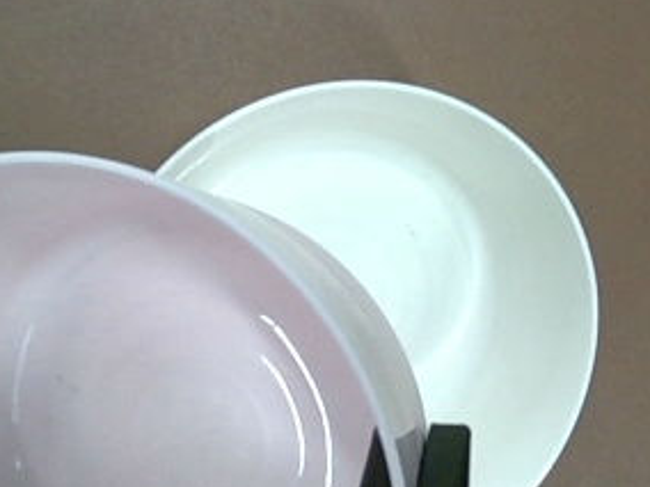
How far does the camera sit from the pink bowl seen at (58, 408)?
202 millimeters
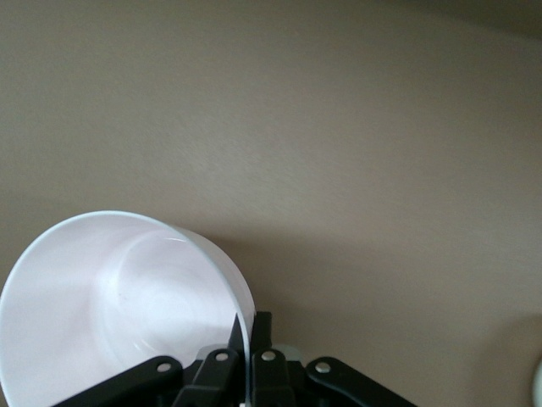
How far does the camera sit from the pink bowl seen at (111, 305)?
189 millimeters
